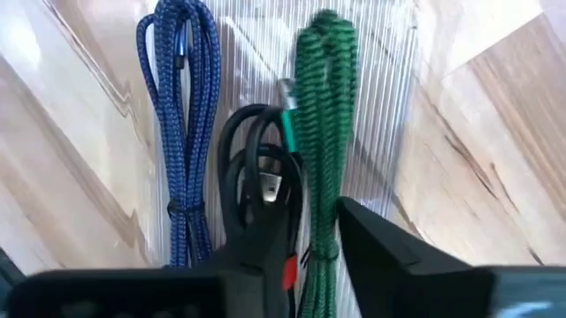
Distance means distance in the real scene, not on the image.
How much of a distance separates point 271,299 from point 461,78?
0.11 m

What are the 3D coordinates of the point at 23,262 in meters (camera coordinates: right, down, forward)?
(-0.167, 0.066, 0.178)

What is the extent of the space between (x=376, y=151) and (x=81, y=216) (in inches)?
6.50

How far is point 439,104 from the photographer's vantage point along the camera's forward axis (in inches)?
4.65

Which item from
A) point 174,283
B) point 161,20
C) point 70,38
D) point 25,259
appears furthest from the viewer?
point 25,259

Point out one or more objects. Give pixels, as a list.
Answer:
- blue-purple cable [181,132]
- red band [287,274]
- black cable [252,159]
- green cable [323,132]

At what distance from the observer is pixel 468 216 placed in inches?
4.97

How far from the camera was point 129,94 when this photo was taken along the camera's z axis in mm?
142

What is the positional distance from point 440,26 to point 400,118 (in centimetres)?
3.9

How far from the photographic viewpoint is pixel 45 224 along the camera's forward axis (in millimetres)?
169

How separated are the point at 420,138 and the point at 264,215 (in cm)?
7.8

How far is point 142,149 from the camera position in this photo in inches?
5.75

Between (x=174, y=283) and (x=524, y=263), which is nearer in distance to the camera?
(x=174, y=283)

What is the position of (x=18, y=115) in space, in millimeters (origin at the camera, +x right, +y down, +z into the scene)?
(-150, -24, 157)

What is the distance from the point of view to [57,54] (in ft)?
0.48

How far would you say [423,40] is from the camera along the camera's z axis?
0.376ft

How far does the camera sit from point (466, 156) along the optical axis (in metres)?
0.12

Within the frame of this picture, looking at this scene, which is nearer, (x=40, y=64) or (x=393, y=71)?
(x=393, y=71)
